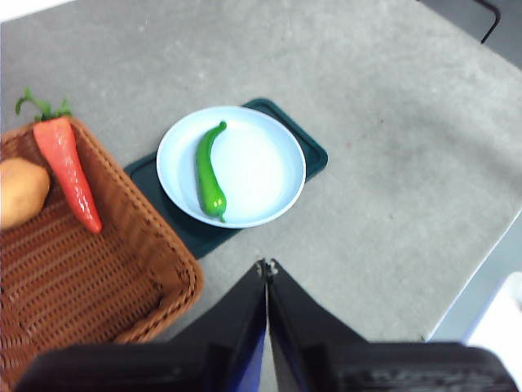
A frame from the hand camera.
Looking at the picture, what's the actual width of the plate located at (256, 157)? Answer: Probably around 20.4cm.
What's the z-distance of the plate located at (256, 157) from the camera? Answer: 54.9cm or so.
Which is more close to camera, the wicker basket located at (77, 286) or the pepper located at (213, 200)? Answer: Closer: the wicker basket
